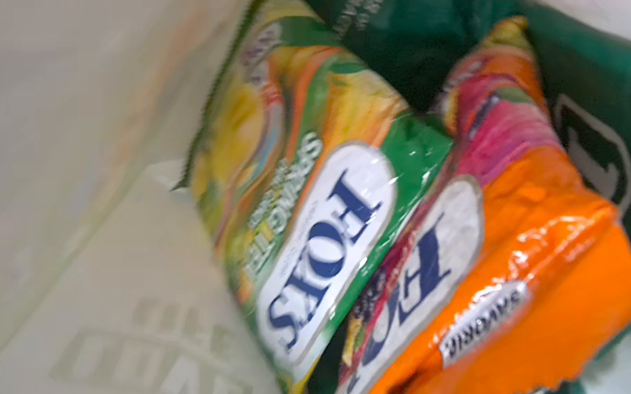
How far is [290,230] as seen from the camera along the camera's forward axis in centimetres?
19.3

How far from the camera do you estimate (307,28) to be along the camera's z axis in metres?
0.199

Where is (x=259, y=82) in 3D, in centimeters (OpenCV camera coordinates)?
(-2.4, -4.8, 21.2)

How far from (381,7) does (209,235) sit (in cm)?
13.2

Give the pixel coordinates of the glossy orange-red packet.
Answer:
(534, 274)

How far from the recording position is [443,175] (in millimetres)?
132

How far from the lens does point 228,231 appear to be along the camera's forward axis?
22.5 cm

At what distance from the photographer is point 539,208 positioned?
0.085m

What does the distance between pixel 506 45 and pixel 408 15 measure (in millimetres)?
59

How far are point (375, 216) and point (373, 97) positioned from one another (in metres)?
0.041

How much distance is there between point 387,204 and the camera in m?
0.158

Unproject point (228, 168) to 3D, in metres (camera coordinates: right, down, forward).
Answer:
(-0.038, -0.013, 0.228)

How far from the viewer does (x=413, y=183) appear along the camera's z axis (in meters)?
0.150

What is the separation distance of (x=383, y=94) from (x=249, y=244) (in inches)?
3.51

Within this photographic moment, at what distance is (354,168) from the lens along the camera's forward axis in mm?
169
